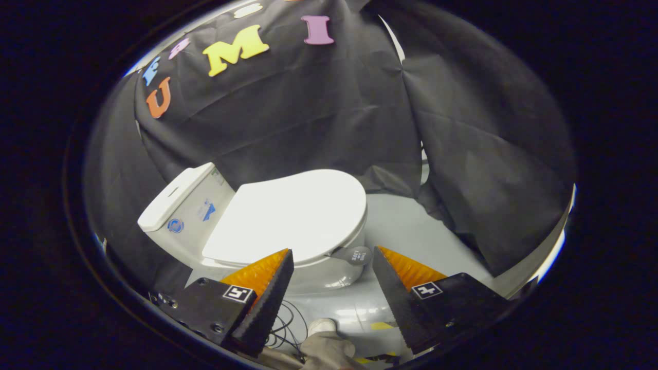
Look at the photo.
Which sits in front relative to the camera, the surface at <438, 141> or the surface at <255, 215>?
=> The surface at <255, 215>.
distance camera the surface at <310, 227>
[m]
=> 0.317 m.
Give me the direct distance from the surface at <418, 121> to the surface at <468, 138>. [m]
=> 0.267 m.
At what distance from the camera does the surface at <418, 121> appear in m?
=> 0.596 m.
From the camera, how far is the surface at <226, 171> in m?
=> 1.003 m.
Estimate the distance from the camera to the surface at <275, 148>. [m]
=> 0.938 m.
Tell me the distance between the camera and the surface at <468, 138>. [m]
=> 0.383 m.
Estimate the real-world distance between the surface at <255, 215> and the surface at <226, 171>. [m]
=> 0.865 m.
